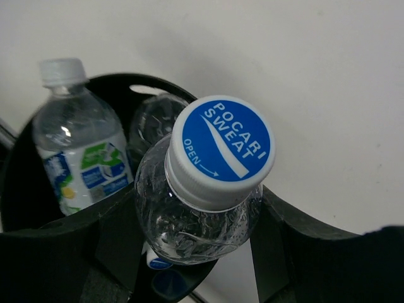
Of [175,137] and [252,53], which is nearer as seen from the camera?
[175,137]

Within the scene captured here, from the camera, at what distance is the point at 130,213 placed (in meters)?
0.106

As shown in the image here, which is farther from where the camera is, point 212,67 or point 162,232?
point 212,67

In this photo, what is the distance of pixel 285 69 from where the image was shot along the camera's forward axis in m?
0.461

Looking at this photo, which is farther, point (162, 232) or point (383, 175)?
point (383, 175)

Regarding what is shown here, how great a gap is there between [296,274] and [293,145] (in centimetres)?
40.5

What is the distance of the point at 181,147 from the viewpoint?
0.250 ft

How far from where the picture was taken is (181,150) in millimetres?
76

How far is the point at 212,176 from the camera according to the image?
0.073m

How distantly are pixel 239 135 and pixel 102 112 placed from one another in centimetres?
14.7

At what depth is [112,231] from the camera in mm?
87

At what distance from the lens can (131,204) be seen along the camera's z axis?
10.9 cm

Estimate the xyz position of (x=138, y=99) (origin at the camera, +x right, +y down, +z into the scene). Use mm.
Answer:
(-68, -49, 242)

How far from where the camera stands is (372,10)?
47.3 centimetres

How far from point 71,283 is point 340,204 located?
0.452 m

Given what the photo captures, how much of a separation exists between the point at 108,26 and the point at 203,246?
0.508 meters

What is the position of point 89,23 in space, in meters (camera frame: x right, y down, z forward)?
(-0.232, -0.250, 0.483)
